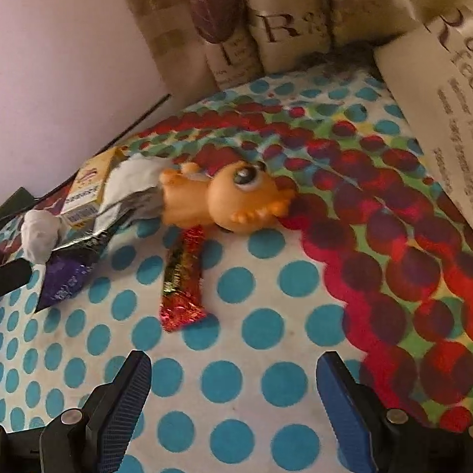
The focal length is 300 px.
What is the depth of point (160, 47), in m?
0.26
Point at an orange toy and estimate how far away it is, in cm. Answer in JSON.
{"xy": [229, 195], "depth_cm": 16.7}
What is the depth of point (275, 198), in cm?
17.0
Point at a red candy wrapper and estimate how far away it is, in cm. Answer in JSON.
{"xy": [180, 284], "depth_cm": 17.8}
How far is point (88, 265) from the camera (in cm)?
21.2
